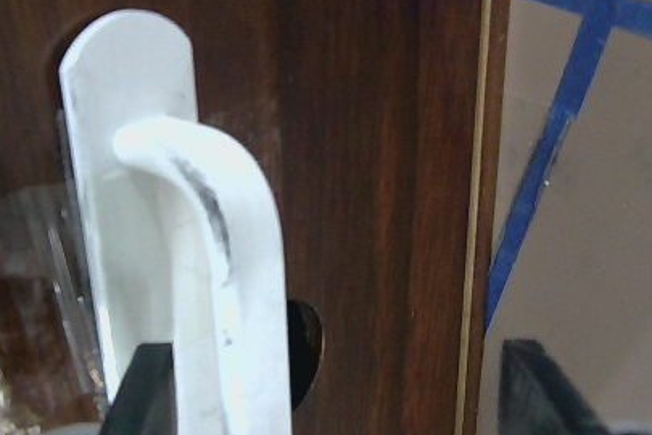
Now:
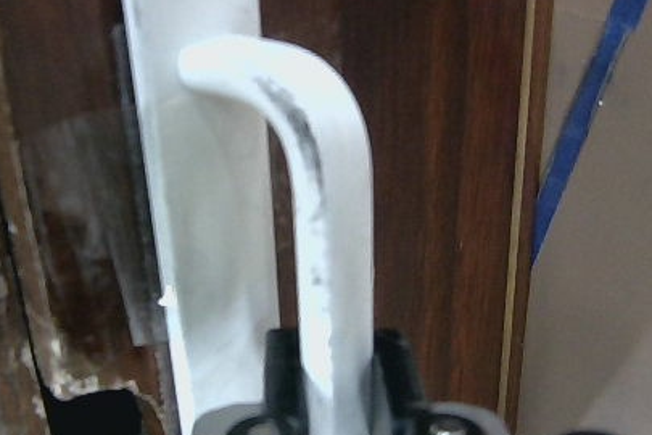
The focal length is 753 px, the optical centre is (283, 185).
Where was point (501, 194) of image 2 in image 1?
[453, 265]
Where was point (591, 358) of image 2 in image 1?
hidden
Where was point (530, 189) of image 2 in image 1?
[482, 261]
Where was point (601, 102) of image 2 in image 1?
[547, 181]
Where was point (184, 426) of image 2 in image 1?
out of view
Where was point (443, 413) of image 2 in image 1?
on the gripper
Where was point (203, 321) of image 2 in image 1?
hidden
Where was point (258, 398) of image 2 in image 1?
moved
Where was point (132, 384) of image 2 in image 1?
out of view
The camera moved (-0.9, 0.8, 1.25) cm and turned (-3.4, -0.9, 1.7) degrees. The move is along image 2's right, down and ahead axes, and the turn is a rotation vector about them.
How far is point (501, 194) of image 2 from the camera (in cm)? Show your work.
Match in image 1: (453, 265)
Lens distortion: small
Without the rotation = (453, 265) rotated by (3.4, 0.9, -1.7) degrees = (466, 215)
Parallax in x = 466 − 501 = -35 px
Pixels from centre = 466 − 283 = 183 px
Depth = (focal length × move right − pixels from centre × move ahead) ÷ parallax = (753 × (-0.9) − 183 × 1.25) ÷ (-35) = (-677.7 − 228.75) ÷ (-35) = -906.45 ÷ (-35) = 25.9 cm
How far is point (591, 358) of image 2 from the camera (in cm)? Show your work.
Match in image 1: hidden, so can't triangulate
Depth by eye ≈ 28.1 cm
